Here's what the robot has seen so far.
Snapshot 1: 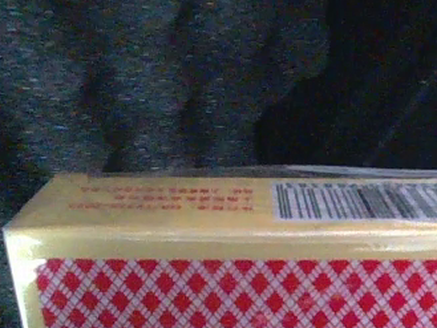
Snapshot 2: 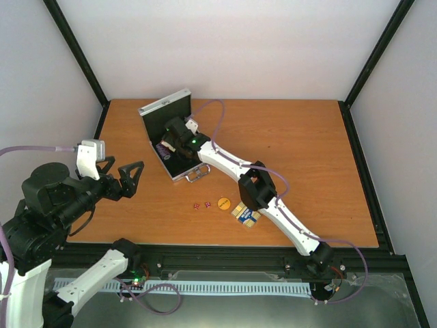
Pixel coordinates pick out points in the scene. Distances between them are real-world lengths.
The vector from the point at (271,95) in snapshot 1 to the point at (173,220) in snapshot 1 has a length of 2.8 inches.
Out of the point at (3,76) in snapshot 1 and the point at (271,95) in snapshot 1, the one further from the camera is the point at (271,95) in snapshot 1.
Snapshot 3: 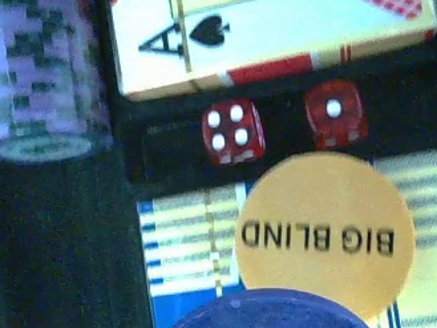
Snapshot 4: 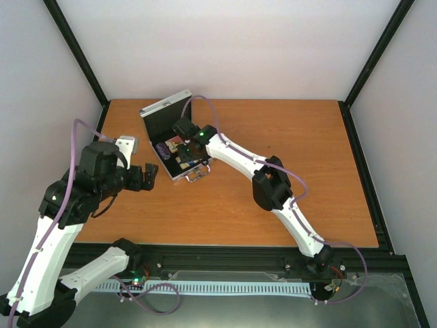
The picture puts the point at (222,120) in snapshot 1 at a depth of 4.8 inches.
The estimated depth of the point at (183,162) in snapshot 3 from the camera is 6.3 inches.
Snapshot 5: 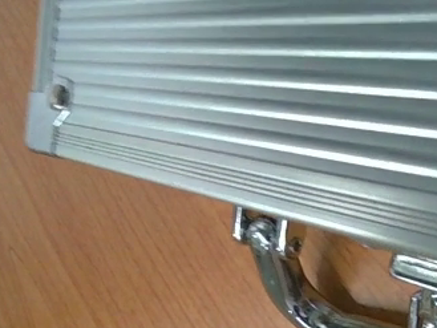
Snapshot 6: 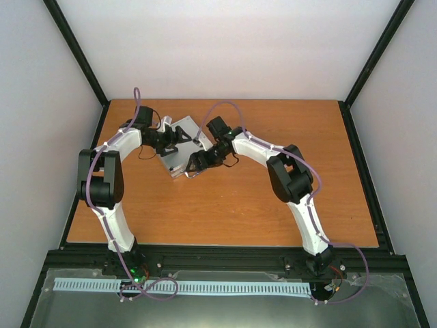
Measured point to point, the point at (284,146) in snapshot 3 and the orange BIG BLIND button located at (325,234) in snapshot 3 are 1.4 inches apart.
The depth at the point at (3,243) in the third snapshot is 6.5 inches.
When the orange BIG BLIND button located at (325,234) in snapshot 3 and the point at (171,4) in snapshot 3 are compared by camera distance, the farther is the point at (171,4) in snapshot 3.
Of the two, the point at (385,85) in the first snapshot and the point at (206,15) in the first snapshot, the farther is the point at (385,85) in the first snapshot.
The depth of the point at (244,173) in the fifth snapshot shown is 3.5 inches.
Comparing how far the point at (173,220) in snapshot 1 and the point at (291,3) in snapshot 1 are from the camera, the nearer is the point at (173,220) in snapshot 1.
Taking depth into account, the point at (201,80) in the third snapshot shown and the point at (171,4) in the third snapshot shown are 0.9 inches apart.
